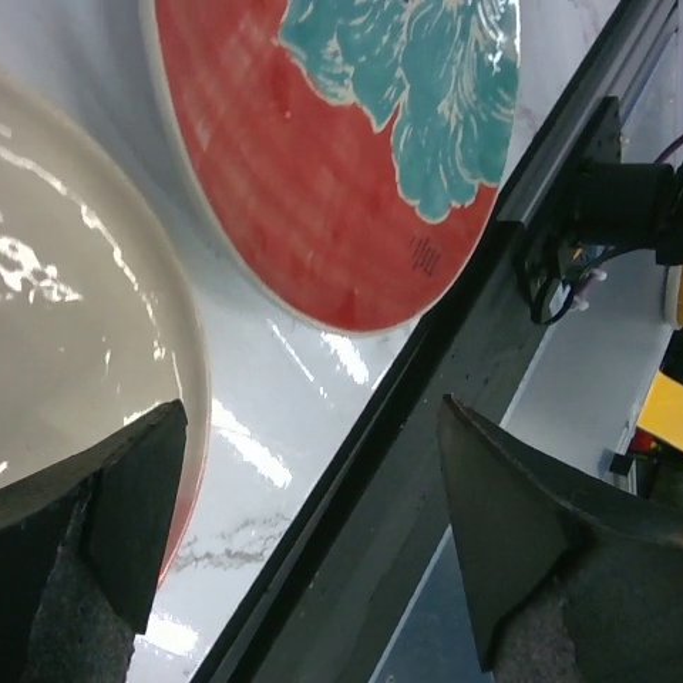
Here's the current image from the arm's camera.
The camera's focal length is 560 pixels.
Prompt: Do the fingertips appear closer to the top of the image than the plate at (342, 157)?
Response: no

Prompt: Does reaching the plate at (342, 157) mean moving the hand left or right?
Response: right

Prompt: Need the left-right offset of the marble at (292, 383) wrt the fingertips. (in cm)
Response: left 0.8 centimetres

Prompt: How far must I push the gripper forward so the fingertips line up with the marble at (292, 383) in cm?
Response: around 6.2 centimetres

